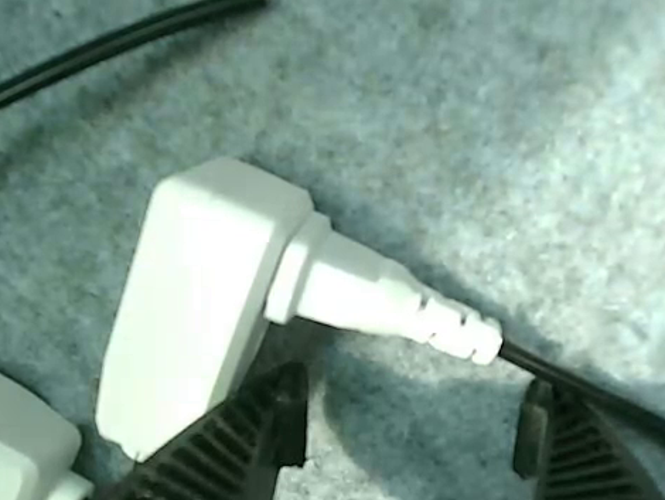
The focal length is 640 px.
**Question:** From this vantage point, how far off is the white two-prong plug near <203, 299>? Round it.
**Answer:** about 10 centimeters

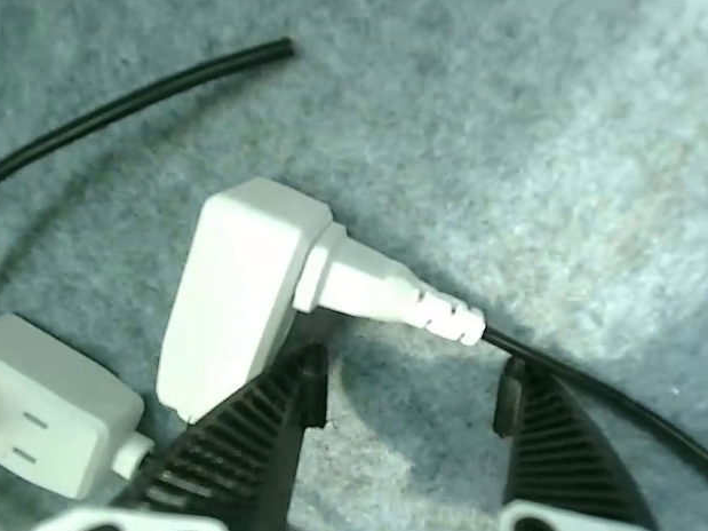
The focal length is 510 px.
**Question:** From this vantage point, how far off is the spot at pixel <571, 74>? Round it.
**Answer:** about 10 centimeters

